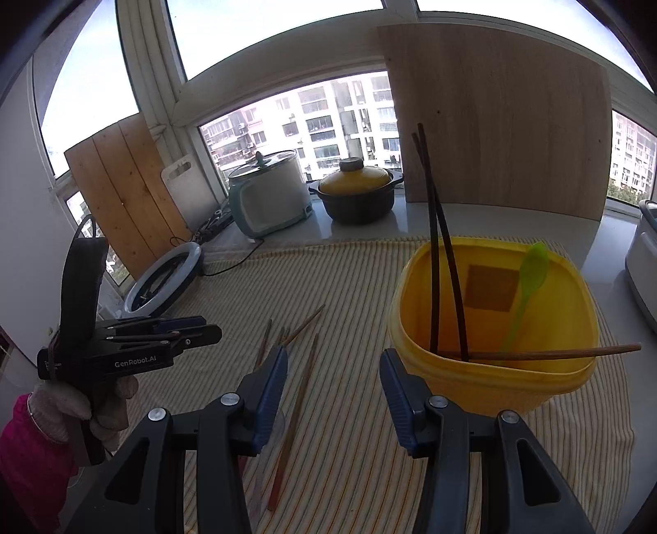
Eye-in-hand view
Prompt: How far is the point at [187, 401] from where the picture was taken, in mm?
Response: 278

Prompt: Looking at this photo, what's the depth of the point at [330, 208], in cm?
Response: 49.7

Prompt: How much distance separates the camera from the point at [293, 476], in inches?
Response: 7.7

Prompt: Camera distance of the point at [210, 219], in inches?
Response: 28.2

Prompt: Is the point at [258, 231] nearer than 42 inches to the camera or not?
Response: yep

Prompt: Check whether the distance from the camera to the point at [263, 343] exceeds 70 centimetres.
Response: nope

